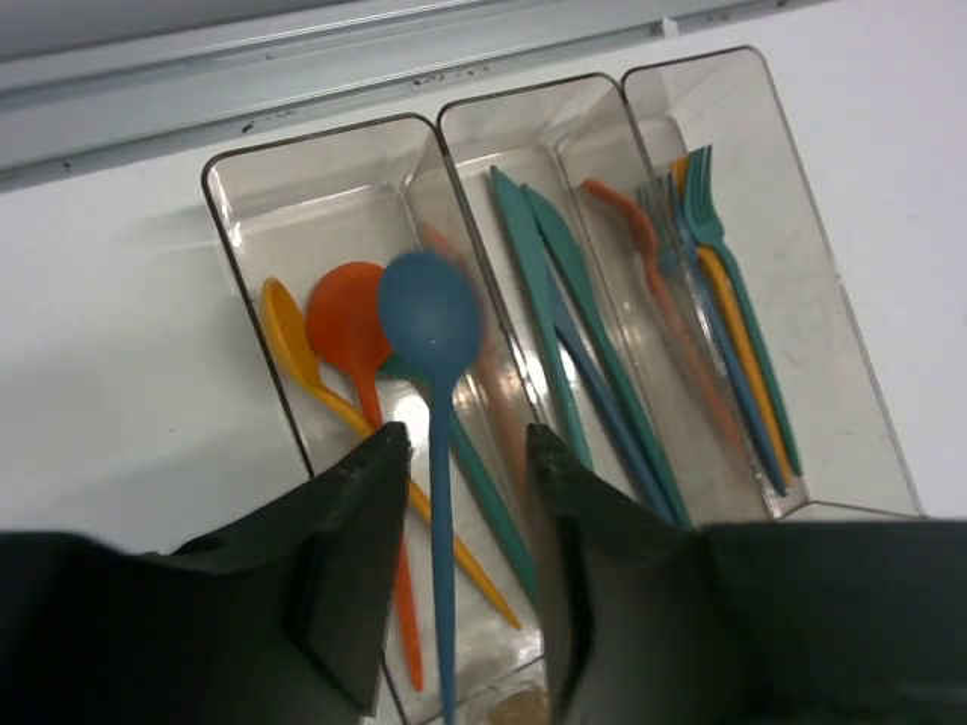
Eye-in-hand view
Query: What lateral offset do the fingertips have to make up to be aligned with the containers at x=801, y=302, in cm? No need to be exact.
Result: Close to 15 cm right.
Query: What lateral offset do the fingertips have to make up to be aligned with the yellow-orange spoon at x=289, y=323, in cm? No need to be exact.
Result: Close to 7 cm left.
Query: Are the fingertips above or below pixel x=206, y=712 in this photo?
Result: The fingertips appear above pixel x=206, y=712 in the photo.
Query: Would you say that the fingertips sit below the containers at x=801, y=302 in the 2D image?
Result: Yes.
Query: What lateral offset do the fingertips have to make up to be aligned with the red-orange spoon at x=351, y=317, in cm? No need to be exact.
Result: Close to 5 cm left.
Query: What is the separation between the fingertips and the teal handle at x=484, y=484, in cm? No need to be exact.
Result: It's 11 cm.
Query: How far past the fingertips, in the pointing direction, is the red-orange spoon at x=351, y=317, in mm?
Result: That'd be 76 mm.
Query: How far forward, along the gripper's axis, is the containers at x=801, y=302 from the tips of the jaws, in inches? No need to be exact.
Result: Around 5 in to go.
